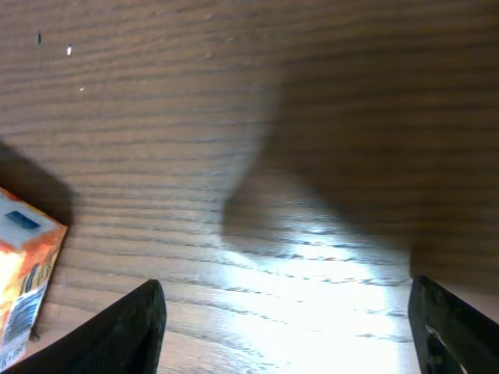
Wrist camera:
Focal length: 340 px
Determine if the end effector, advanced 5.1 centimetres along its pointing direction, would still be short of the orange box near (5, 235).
No.
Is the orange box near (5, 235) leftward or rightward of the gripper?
Left.
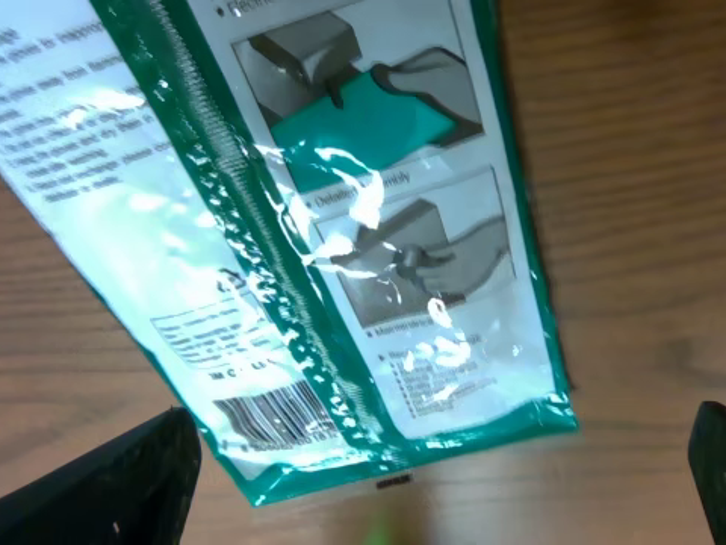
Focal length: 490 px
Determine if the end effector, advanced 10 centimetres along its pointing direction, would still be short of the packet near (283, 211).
No.
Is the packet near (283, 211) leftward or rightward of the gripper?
Left.
